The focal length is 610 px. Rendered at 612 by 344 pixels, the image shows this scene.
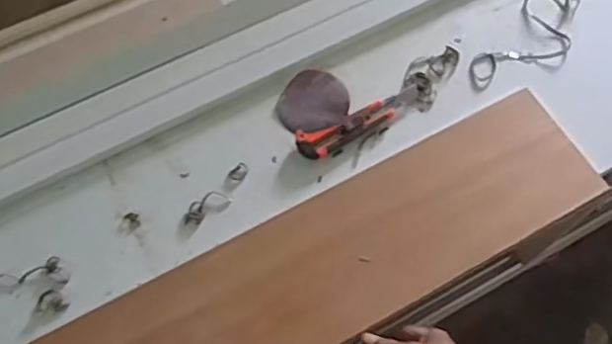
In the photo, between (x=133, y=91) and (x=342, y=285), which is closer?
(x=342, y=285)

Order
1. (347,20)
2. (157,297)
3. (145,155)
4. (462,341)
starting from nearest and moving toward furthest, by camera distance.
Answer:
(157,297) → (145,155) → (347,20) → (462,341)

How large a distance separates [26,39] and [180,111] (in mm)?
266

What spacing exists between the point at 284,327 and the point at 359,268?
11.3cm

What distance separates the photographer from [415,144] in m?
0.798

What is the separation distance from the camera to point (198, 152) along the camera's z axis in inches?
31.38

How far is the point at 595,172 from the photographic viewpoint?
29.94 inches

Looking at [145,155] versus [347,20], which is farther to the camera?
[347,20]

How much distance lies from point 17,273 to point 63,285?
0.057 metres

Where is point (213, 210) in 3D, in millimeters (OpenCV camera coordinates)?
(-116, 48, 767)

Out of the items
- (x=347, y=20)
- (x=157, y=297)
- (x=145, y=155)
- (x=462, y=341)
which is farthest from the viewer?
(x=462, y=341)

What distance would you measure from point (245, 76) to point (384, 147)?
0.706ft

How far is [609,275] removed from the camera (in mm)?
1538

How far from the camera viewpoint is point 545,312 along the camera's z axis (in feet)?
4.919

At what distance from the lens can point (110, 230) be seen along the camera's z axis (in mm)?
755

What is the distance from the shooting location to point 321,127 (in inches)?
31.43

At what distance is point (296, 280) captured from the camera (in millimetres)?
723

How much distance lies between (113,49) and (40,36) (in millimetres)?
116

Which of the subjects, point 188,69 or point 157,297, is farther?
point 188,69

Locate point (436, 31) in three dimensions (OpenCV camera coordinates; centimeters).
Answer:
(18.8, -20.2, 87.7)

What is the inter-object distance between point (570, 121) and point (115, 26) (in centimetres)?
63.9

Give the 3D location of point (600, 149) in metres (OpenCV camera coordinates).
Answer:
(0.388, -0.029, 0.804)

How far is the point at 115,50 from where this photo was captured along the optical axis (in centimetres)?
85.1
